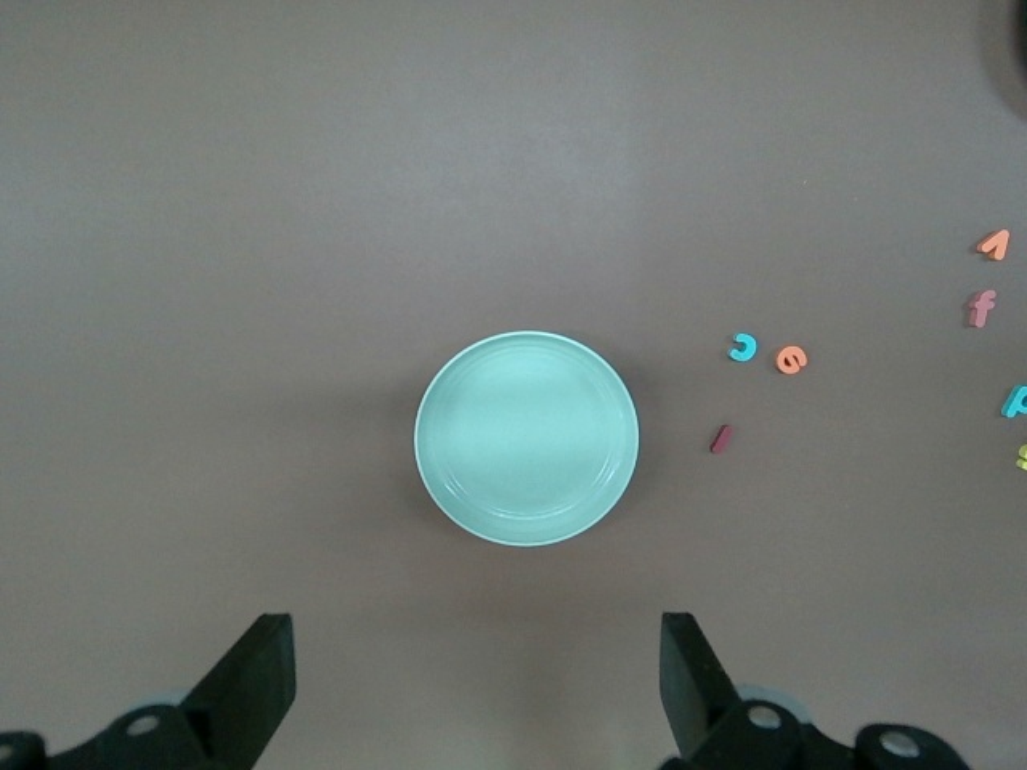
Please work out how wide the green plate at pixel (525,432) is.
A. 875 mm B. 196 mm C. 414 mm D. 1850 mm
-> B. 196 mm
